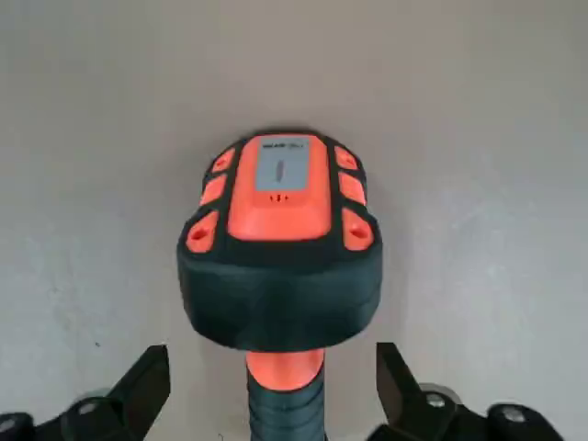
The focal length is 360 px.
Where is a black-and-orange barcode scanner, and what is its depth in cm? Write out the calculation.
Position in the image: (278, 241)
Edge pixels: (179, 284), (381, 284)
Apparent size = 381 − 179 = 202 px
True size ≈ 6.4 cm
Distance = focal length × true size ÷ apparent size = 360 × 6.4 ÷ 202 = 11.4 cm
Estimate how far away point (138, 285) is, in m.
0.20
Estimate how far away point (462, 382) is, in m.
0.20
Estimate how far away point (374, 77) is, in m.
0.17
